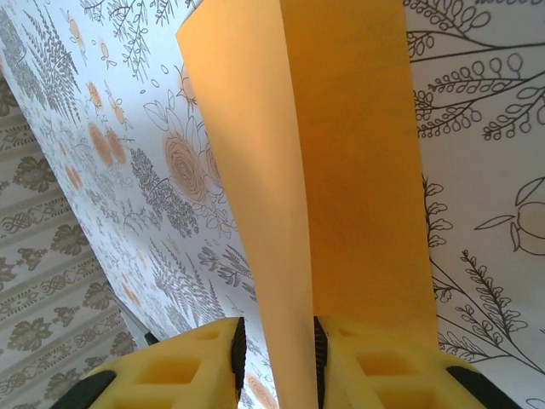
- What's the camera depth reading for point [438, 235]?
- 3.6 in
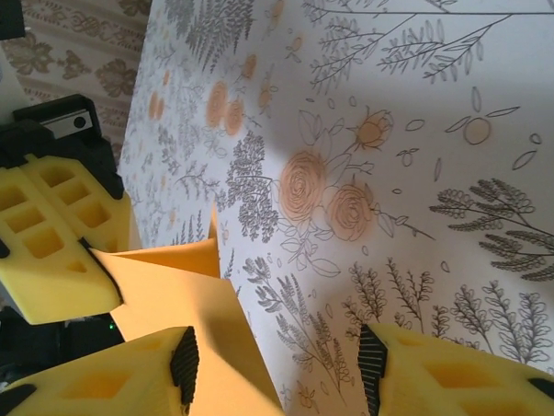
- What's the camera depth reading for point [395, 6]?
- 6.2 in
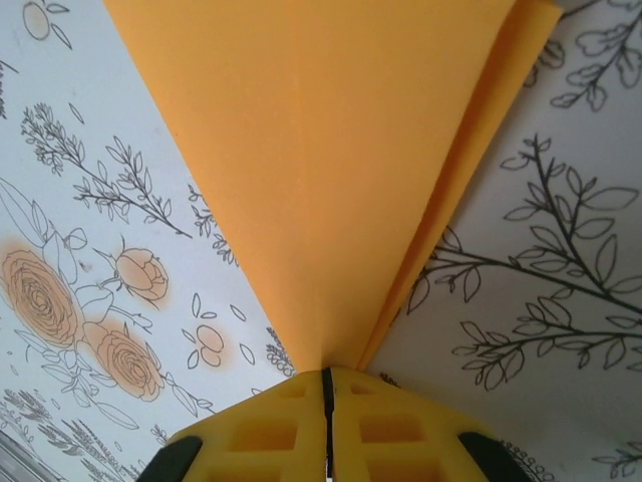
- What's the camera depth reading for point [511, 386]?
- 3.0 in
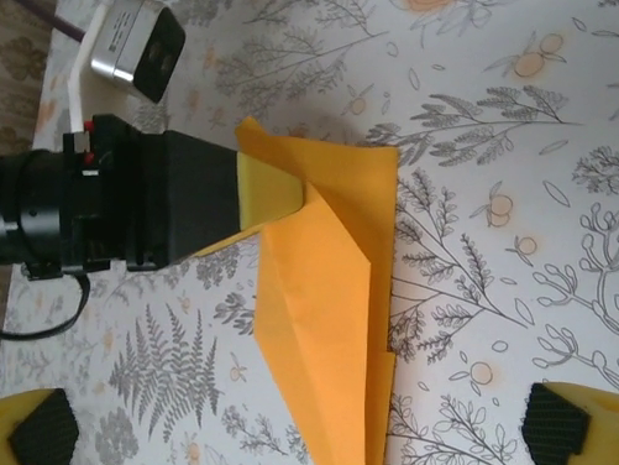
- What's the camera depth reading for point [580, 231]?
- 7.2 in
